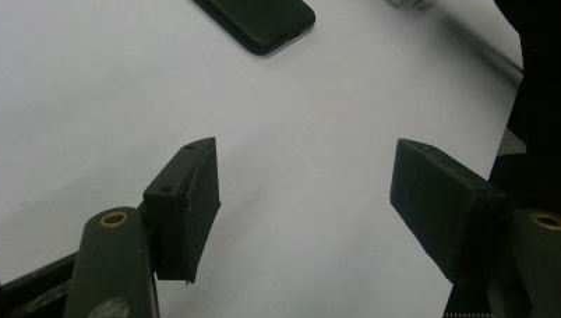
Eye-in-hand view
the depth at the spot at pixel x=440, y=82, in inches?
11.2 in
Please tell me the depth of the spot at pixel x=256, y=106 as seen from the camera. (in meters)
0.193 m
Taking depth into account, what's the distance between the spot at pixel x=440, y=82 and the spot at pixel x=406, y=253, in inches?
7.1 in
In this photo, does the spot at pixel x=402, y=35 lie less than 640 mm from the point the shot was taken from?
yep
